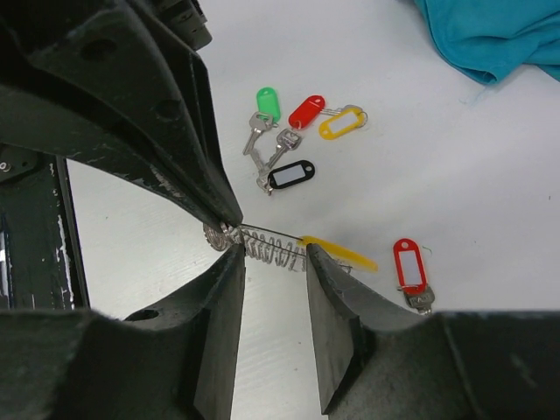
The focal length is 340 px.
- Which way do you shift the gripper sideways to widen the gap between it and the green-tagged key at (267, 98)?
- right
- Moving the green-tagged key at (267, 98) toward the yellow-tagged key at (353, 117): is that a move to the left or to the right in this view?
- right
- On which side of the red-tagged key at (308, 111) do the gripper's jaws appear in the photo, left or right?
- left
